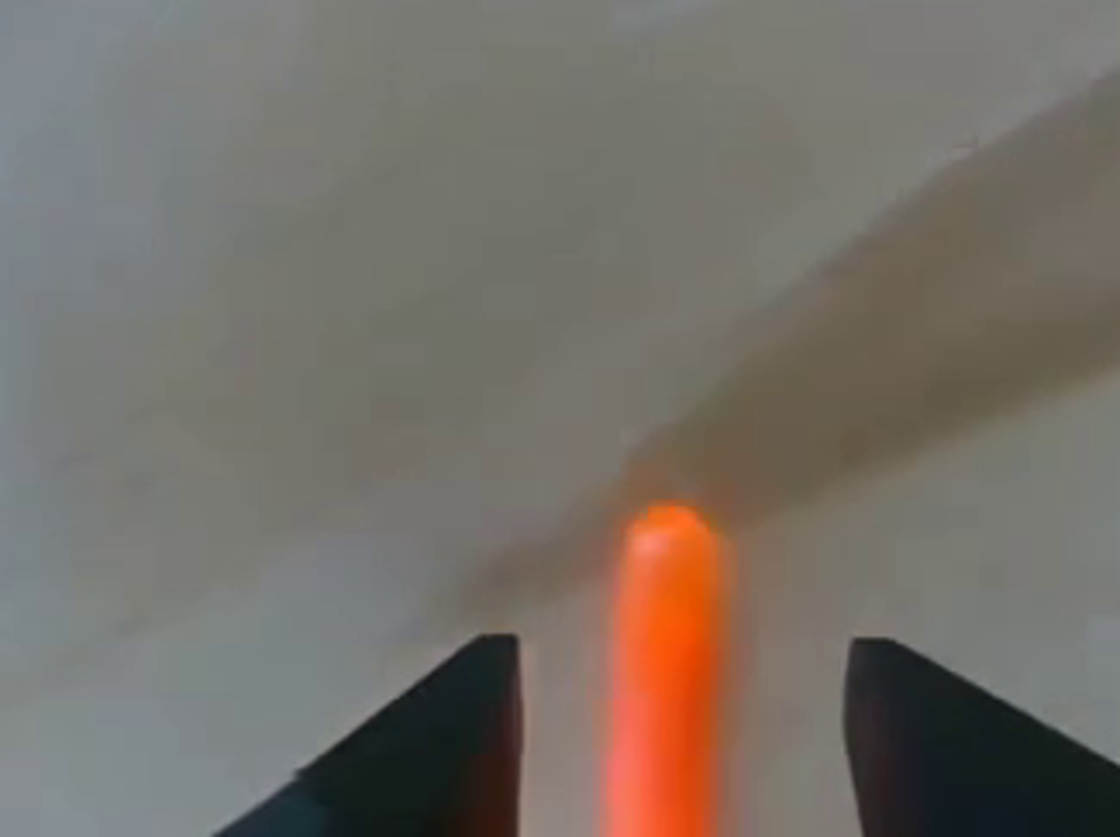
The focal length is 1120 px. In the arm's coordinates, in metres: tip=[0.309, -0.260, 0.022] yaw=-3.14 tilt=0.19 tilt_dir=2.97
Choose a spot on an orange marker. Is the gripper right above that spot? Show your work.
Orange marker: at (663, 773)
Going straight down, the gripper lands at: (671, 634)
Offset right in the image ≈ 0.000 m
Offset up in the image ≈ -0.019 m
Image right, in the arm's axes = (cos(yaw), sin(yaw)) = (cos(-3.14), sin(-3.14)) = (-1.000, -0.002)
Image up, in the arm's axes = (-sin(yaw), cos(yaw)) = (0.002, -1.000)
Move = offset right · image right + offset up · image up = 0.000 · (-1.000, -0.002) + (-0.019) · (0.002, -1.000) = (0.000, 0.019) m
Goal = tip + move = (0.309, -0.260) + (0.000, 0.019) = (0.309, -0.241) m
Length of the move = √(0.000² + 0.019²) = 0.019 m
Lined up (within 0.02 m)? 0.019 < 0.02, so yes
